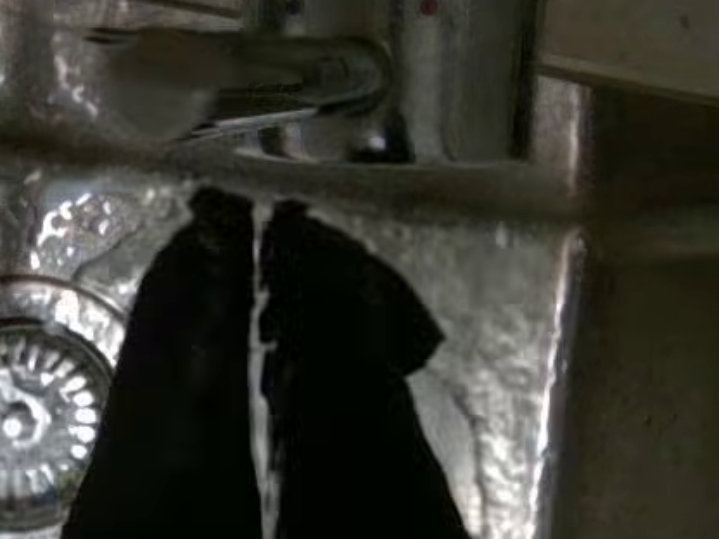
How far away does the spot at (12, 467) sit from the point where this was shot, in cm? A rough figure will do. ~42 centimeters
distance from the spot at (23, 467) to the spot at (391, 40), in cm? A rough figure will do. ~31 centimeters
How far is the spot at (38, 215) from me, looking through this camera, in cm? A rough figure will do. ~41 centimeters
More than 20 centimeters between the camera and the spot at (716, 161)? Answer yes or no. Yes
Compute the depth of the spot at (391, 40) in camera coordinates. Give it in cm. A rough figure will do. ~16 centimeters
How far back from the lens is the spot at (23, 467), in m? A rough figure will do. ~0.42 meters
